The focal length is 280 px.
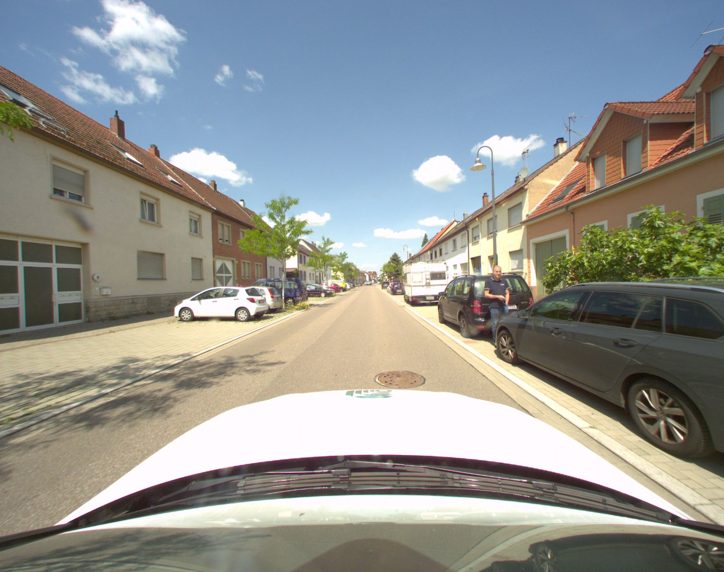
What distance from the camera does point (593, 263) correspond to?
7.07 meters

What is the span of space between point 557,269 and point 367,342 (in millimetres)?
6644

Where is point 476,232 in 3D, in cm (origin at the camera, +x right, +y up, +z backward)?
(1026, 471, -2519)

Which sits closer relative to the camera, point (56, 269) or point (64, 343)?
point (64, 343)

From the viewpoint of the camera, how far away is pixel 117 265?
13.5 meters

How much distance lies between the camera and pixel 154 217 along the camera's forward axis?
16243mm

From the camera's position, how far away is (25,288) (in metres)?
10.1

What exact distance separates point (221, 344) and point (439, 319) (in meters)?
7.27

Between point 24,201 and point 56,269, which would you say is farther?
point 56,269

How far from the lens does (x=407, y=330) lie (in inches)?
347

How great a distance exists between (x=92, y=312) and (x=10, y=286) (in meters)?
2.69

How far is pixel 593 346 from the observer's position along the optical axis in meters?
3.13

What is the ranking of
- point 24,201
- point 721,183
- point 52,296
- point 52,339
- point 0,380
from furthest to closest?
point 52,296, point 24,201, point 52,339, point 721,183, point 0,380

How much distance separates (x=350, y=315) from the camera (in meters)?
13.4

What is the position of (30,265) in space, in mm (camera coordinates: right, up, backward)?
(-11844, 724, -10279)

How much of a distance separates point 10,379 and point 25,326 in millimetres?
7636

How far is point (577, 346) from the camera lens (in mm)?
3396

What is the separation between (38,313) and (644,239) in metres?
19.2

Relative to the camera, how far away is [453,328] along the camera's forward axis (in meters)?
8.87

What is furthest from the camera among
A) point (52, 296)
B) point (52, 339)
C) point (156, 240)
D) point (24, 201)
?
point (156, 240)

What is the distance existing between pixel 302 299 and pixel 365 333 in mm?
10460

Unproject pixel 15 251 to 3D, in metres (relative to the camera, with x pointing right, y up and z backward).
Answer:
(-11.86, 1.15, -9.86)

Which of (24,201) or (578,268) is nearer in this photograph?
(578,268)
